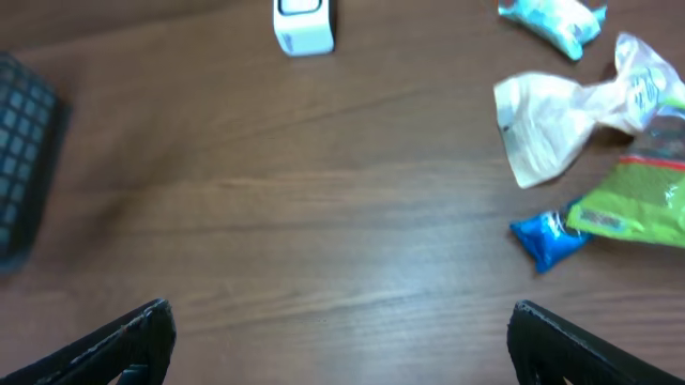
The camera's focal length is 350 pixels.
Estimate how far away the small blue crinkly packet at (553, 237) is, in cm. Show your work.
Actual size ≈ 4.9 cm
Opposite edges: (539, 214), (565, 256)
Apparent size = √((565 - 539)² + (256 - 214)²) = 49 px
Distance from the camera = focal length × actual size / apparent size = 350 × 4.9 / 49 = 35.0 cm
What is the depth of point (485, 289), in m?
0.39
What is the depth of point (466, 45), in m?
0.50
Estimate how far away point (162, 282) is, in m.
0.49
